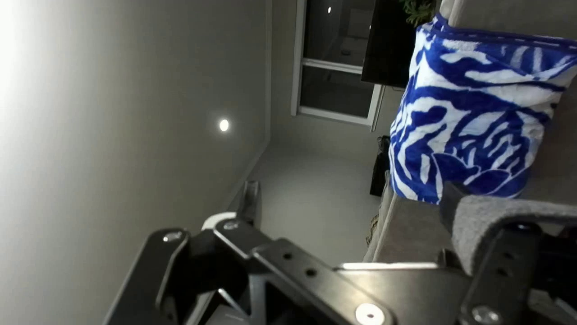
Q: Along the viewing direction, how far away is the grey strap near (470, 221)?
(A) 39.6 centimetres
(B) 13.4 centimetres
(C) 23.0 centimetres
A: B
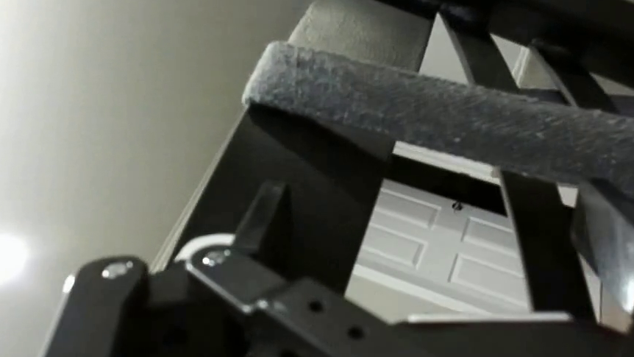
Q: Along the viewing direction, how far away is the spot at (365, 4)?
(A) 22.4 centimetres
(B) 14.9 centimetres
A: A
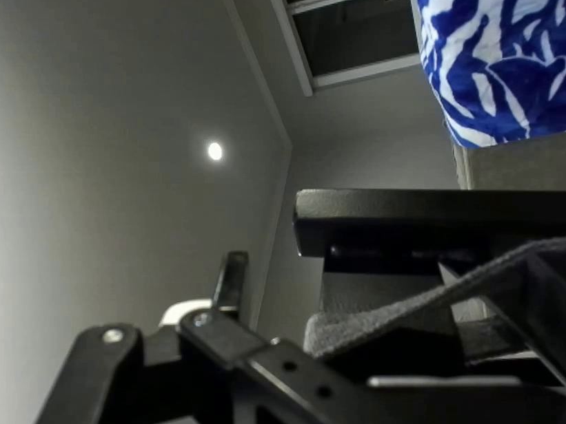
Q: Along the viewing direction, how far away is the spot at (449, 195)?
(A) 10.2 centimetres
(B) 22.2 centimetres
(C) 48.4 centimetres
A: B
